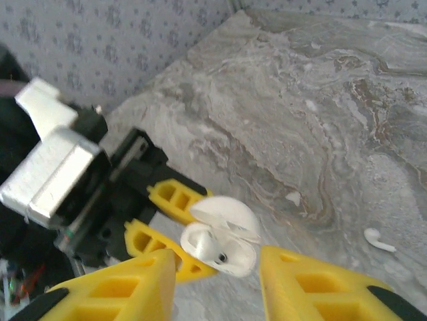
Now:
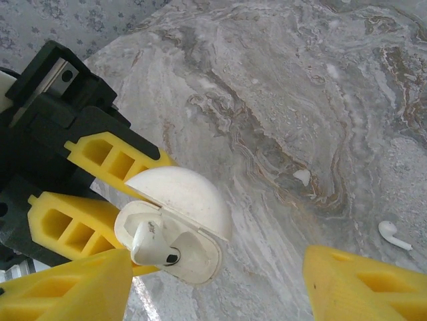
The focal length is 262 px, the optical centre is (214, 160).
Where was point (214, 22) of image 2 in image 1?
[208, 77]
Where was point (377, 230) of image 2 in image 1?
[364, 237]
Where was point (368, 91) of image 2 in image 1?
[343, 118]
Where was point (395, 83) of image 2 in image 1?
[365, 109]
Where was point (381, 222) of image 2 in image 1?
[366, 229]
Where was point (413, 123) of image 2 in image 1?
[385, 140]
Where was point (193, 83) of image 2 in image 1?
[193, 129]
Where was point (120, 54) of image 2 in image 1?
[130, 112]
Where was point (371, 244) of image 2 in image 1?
[360, 251]
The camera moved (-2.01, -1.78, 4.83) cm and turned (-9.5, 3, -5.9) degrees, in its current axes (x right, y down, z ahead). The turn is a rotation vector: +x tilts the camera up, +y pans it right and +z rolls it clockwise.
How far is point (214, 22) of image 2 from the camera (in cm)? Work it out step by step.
In image 1: (208, 77)
Lens distortion: small
Without the rotation = (208, 77) rotated by (9.5, -3, 5.9) degrees = (205, 25)
Disparity in x = 205 − 214 = -9 px, too small to triangulate
Depth ≈ 51.9 cm
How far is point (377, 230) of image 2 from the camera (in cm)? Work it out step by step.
In image 1: (364, 237)
Lens distortion: small
Without the rotation = (364, 237) rotated by (9.5, -3, 5.9) degrees = (335, 203)
Disparity in x = 335 − 377 = -42 px
Pixels from centre = 335 − 214 = 121 px
Depth = (focal length × move right − pixels from centre × move ahead) ÷ disparity = (262 × (-2.01) − 121 × 4.83) ÷ (-42) = (-526.62 − 584.43) ÷ (-42) = -1111.05 ÷ (-42) = 26.5 cm
